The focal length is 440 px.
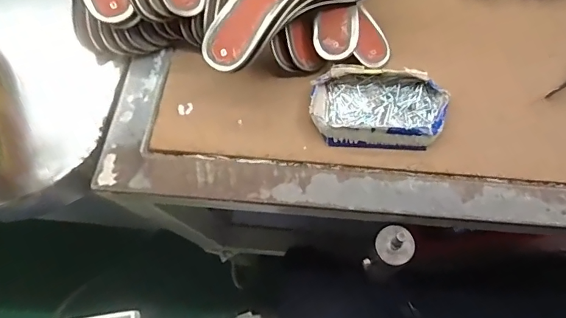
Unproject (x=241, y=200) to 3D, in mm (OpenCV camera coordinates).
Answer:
(-37, 38, 436)

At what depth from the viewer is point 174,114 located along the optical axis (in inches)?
18.56

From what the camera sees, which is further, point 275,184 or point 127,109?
point 127,109

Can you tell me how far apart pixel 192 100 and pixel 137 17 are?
9.7cm

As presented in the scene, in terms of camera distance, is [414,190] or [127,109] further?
[127,109]

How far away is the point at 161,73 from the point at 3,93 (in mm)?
177

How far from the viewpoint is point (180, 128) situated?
1.526 feet

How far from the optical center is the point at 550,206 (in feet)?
1.288

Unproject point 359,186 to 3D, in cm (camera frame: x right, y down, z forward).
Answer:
(7.5, 2.6, 42.3)

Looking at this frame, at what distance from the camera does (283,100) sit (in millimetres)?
460

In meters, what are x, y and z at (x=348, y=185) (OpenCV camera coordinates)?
(0.065, 0.025, 0.425)

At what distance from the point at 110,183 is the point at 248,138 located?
0.137 metres

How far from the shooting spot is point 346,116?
442 mm

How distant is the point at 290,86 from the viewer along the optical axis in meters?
0.463

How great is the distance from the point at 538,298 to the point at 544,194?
343mm

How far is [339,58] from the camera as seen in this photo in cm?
43.7

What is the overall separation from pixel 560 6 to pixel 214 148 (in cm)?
43.1

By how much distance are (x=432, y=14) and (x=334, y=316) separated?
1.324ft

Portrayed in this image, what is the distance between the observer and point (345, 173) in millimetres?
431

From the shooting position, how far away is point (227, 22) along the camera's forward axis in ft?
1.356
